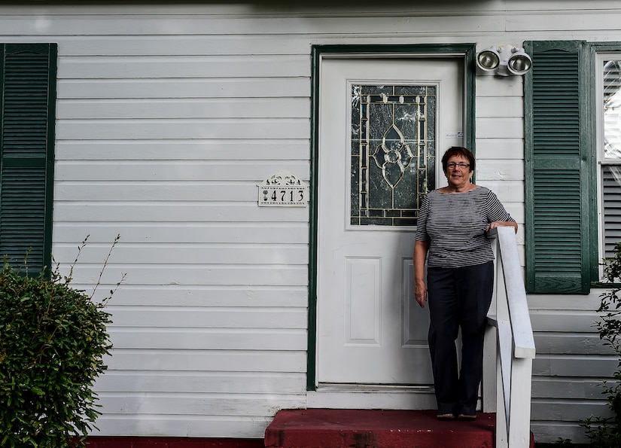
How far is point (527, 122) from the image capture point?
3.91 m

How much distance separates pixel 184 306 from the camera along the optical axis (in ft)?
12.9

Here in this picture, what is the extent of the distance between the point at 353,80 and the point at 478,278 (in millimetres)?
1549

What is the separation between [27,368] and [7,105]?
1.99 metres

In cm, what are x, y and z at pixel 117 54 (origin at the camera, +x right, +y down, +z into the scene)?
(-128, -112, 405)

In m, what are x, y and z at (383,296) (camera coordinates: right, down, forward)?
(0.47, 0.47, 3.97)

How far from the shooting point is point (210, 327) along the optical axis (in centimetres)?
392

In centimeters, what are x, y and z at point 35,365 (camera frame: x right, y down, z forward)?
(-128, 66, 285)

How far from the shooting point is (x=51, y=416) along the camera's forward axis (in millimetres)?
2953

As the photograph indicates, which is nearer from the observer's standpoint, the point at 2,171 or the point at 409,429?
the point at 409,429

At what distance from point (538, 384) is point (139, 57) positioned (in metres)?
3.32

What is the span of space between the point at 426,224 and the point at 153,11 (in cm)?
226

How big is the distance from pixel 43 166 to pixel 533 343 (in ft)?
10.4

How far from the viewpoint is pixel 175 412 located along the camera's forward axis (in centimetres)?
389

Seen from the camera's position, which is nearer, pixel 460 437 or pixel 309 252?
pixel 460 437

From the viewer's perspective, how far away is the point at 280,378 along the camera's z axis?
12.7 ft

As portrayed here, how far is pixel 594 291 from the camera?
387cm

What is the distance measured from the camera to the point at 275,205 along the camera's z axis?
3.93 metres

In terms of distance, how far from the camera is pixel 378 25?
3.98 m

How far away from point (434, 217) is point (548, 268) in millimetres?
874
